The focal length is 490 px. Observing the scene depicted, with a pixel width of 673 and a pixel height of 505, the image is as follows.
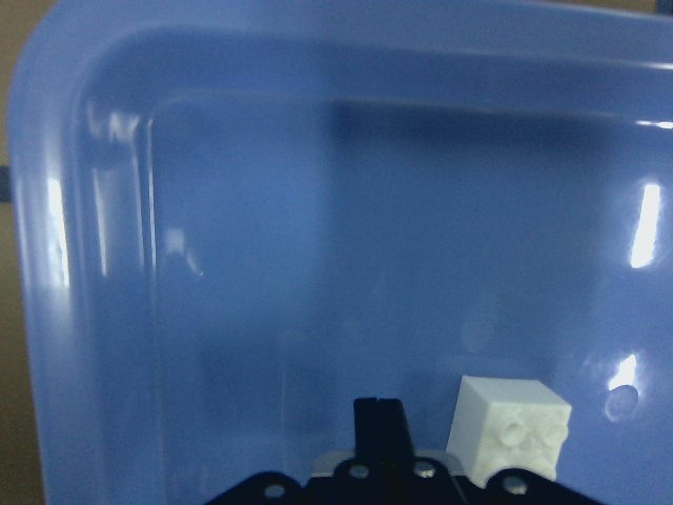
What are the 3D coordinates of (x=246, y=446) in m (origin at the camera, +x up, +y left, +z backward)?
(-0.065, 0.031, -0.164)

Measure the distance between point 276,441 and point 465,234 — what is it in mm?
95

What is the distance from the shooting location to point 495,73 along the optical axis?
13.2 cm

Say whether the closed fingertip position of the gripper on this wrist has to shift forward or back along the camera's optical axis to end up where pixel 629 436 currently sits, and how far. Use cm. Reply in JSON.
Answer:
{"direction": "forward", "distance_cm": 4.0}

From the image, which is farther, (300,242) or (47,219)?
(300,242)

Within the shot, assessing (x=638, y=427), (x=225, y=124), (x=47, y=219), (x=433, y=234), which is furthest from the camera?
(x=638, y=427)

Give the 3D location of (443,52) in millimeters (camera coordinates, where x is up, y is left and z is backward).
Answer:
(49, -25, -119)

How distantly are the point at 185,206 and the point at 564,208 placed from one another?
126 millimetres

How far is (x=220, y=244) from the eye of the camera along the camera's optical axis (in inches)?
5.79

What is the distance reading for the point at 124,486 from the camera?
0.158m

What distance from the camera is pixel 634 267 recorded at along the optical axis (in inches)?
7.16

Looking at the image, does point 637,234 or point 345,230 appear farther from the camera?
point 637,234

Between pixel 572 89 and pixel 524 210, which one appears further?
pixel 524 210

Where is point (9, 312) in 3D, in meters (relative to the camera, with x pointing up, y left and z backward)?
(-0.017, 0.094, -0.139)

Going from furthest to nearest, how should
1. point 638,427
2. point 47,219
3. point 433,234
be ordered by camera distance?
1. point 638,427
2. point 433,234
3. point 47,219

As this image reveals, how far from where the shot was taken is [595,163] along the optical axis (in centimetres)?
16.9

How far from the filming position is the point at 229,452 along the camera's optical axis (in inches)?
6.42

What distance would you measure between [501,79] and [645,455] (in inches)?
6.79

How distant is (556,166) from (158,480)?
16.9cm

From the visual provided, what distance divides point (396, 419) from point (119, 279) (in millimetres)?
86

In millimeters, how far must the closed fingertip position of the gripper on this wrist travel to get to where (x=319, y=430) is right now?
21

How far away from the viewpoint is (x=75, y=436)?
12.0 centimetres

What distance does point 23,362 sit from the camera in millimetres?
143

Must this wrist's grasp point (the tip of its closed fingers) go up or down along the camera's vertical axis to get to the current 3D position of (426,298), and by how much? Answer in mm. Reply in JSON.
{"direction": "up", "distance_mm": 43}

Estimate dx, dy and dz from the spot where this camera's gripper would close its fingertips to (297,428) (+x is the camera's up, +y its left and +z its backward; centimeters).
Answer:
(-0.2, 2.7, -0.6)

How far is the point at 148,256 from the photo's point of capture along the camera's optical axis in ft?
0.468
